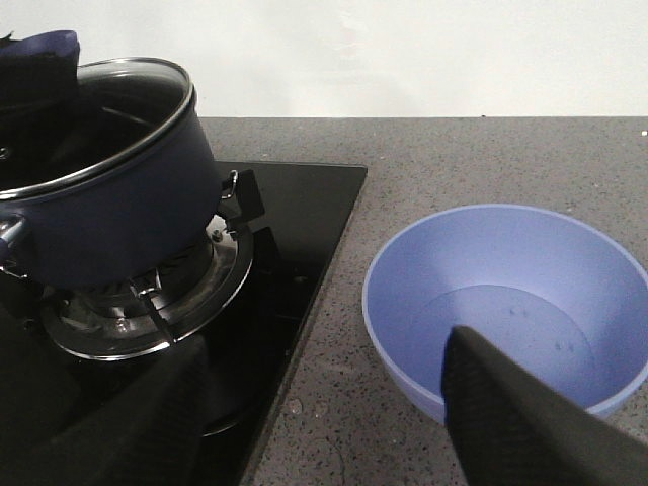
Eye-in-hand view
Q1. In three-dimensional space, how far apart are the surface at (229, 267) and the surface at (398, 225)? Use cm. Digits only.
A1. 14.7

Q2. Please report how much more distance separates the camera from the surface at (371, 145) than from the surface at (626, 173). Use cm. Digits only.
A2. 9.9

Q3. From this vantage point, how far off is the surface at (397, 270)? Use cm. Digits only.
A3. 31.5

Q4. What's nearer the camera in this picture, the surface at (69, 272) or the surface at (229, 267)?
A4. surface at (69, 272)

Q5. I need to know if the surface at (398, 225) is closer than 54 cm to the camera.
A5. yes

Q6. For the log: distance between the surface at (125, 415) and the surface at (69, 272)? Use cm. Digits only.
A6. 26.4

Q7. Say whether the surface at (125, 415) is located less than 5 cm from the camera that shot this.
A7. no

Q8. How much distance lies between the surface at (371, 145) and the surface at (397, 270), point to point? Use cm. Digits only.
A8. 23.9

